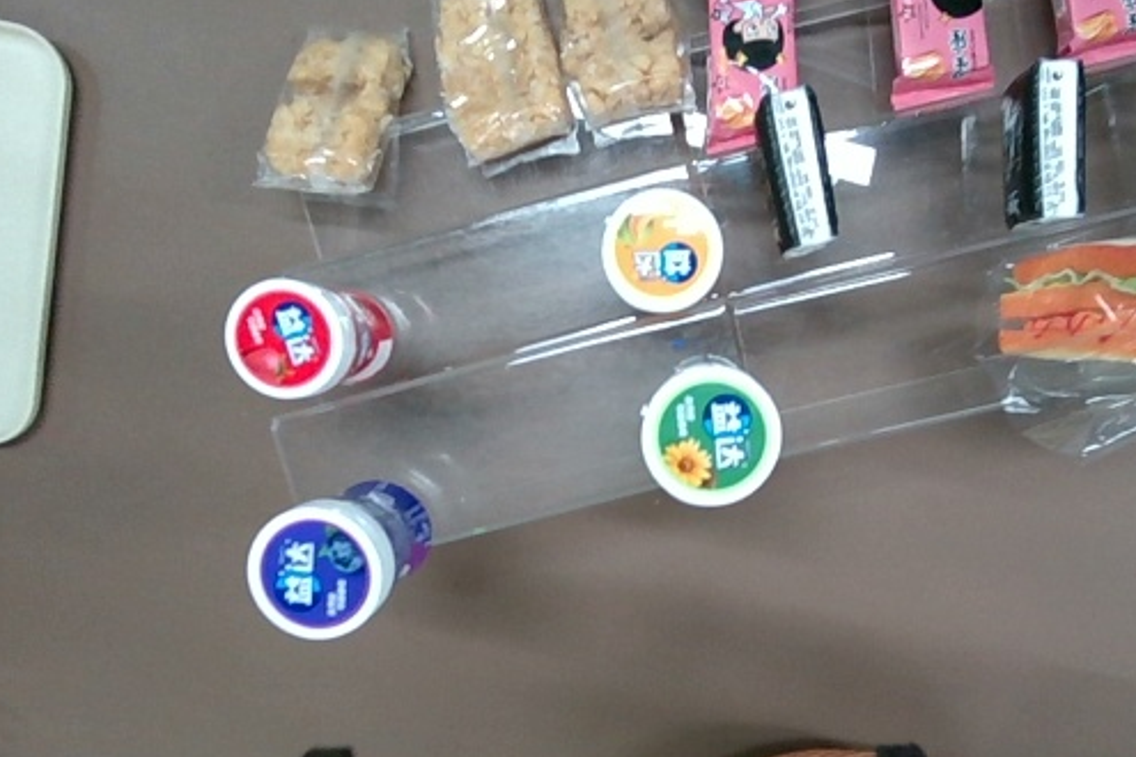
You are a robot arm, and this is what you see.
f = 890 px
The real width of the white round lid at (662, 253) is roughly 5 cm.
The distance between the lens and the white round lid at (662, 253) is 40 cm.
